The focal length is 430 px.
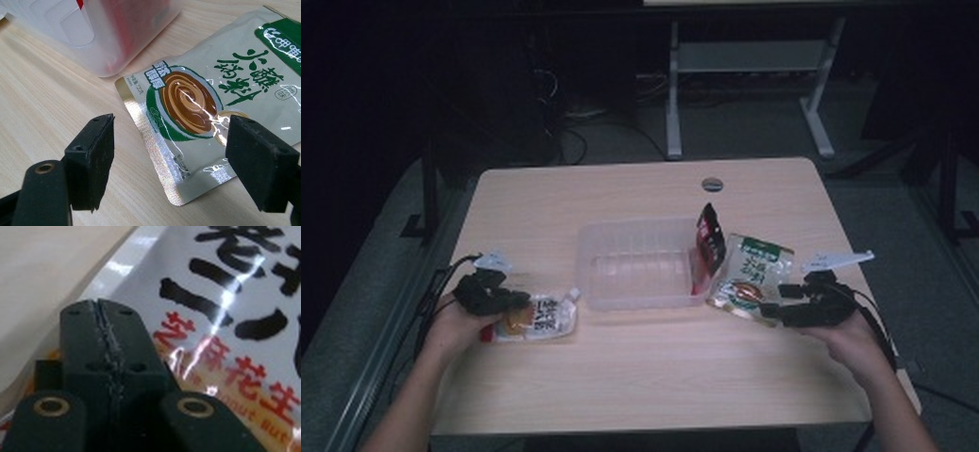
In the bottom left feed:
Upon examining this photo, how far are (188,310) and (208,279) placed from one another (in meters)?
0.011

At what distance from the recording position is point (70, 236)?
0.128 m

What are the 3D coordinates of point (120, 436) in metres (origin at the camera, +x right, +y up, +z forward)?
(-0.006, -0.018, 0.080)

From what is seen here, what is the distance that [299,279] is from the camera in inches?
4.63

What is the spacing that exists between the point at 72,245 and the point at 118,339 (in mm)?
51

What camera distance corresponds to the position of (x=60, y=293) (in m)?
0.123

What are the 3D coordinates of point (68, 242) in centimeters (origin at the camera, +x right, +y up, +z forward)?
(-2.5, 2.9, 12.7)

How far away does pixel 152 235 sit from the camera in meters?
0.117

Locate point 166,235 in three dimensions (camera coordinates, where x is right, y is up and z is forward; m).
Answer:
(0.004, 0.027, 0.116)

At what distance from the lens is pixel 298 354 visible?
0.352 ft

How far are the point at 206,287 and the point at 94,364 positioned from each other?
0.041 m

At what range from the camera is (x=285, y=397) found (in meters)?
0.104

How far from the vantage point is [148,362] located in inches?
3.24

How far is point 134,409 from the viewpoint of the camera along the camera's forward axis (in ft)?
0.262

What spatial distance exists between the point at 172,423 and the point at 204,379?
0.106ft

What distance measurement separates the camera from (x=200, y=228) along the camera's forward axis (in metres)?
0.118
